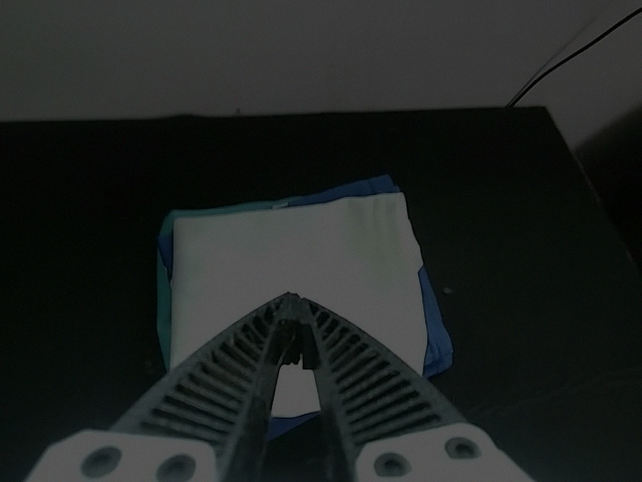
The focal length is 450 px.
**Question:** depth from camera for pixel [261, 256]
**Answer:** 31.8 centimeters

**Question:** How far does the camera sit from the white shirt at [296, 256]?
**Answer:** 32.2 centimeters

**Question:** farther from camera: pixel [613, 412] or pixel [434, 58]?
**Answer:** Pixel [434, 58]

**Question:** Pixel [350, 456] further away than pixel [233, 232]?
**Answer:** No

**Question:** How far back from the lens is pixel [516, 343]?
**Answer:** 37.4 centimeters

